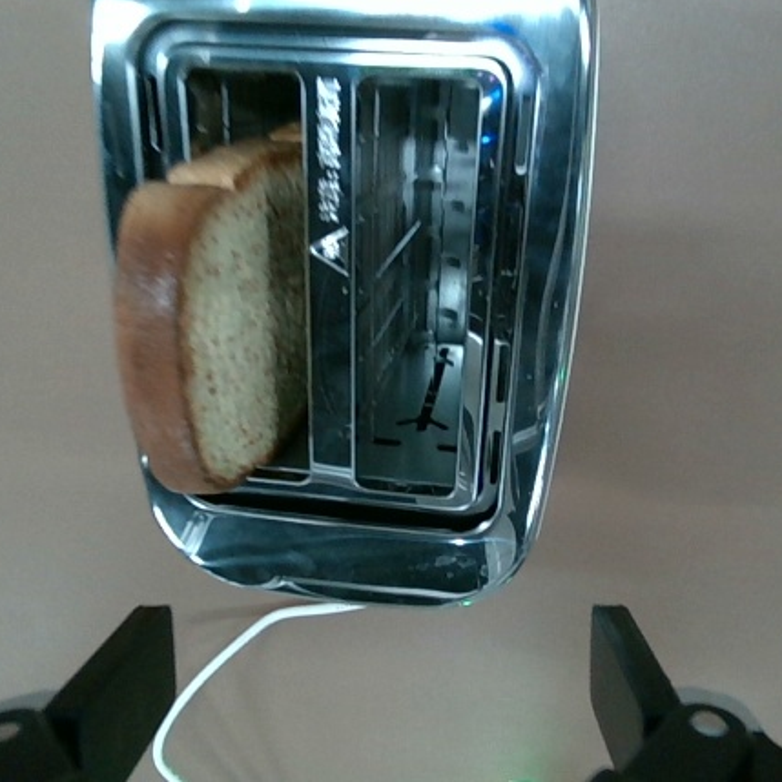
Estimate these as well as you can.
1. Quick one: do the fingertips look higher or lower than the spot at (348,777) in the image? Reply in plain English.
In the image, the fingertips appear higher than the spot at (348,777).
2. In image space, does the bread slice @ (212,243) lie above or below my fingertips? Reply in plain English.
The bread slice @ (212,243) appears above the fingertips in the photo.
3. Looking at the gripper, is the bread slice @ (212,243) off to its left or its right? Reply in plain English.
From what I can see, left.
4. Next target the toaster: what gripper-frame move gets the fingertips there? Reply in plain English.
8 mm to the right, 146 mm up and 43 mm forward to get there.
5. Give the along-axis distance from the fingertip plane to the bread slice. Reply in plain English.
Estimated 39 mm.
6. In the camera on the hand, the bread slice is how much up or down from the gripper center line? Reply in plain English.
Roughly 89 mm up.
